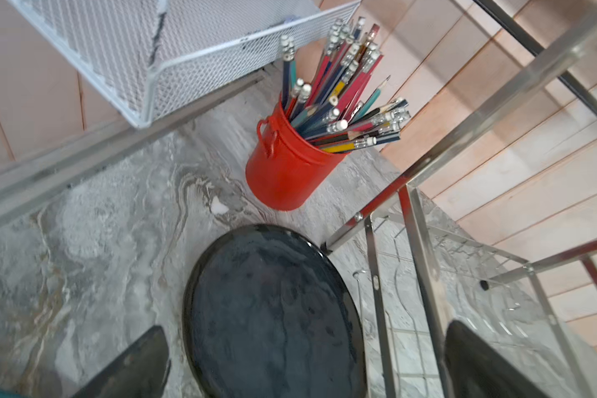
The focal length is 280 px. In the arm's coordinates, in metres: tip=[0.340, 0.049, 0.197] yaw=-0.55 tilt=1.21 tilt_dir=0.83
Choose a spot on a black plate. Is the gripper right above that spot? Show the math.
Black plate: at (273, 336)
Spot straight below the gripper: (203, 393)
Error right in the picture: about 0.058 m
Error up in the picture: about 0.043 m
Picture right, in the arm's axes = (cos(yaw), sin(yaw)) = (cos(-0.55), sin(-0.55)) = (0.853, -0.523)
Picture up, in the arm's axes = (-sin(yaw), cos(yaw)) = (0.523, 0.853)
Move = error right * picture right + error up * picture up = 0.058 * (0.853, -0.523) + 0.043 * (0.523, 0.853) = (0.072, 0.006) m
Target = tip + move = (0.340, 0.049) + (0.072, 0.006) = (0.412, 0.055) m
Distance to move = sqrt(0.072^2 + 0.006^2) = 0.072 m
Lined up (within 0.02 m)? 0.072 >= 0.02, so no
